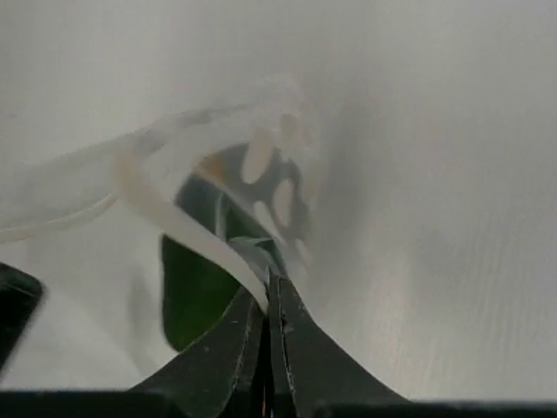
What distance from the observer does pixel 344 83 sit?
0.302 m

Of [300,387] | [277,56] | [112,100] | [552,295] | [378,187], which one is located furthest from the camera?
[112,100]

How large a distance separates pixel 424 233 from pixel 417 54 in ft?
0.310

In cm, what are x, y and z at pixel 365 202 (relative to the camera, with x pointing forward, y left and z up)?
(29.7, -4.7, 0.3)

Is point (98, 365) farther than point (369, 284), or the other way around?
point (98, 365)

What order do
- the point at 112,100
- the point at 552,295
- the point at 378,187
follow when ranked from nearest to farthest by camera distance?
the point at 552,295, the point at 378,187, the point at 112,100

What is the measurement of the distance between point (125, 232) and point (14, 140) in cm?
11.2

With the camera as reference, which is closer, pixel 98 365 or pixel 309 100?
pixel 309 100

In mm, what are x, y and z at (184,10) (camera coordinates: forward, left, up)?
(339, 58, 122)

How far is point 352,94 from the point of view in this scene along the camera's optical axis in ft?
0.986

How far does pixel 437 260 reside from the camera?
283mm

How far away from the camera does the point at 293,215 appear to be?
0.986 ft

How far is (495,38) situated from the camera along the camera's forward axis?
0.275 m

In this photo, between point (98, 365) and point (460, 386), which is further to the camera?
point (98, 365)

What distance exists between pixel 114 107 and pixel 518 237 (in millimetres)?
254

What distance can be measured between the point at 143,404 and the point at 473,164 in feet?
0.880

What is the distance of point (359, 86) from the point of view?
299mm

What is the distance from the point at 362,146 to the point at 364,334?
10.1 cm

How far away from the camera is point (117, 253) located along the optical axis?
1.166 feet

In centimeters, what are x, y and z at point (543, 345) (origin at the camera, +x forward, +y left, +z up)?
(26.4, -12.9, -6.7)

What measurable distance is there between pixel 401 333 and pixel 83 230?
216 millimetres

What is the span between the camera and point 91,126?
0.362 meters

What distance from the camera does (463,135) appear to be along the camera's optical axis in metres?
0.279
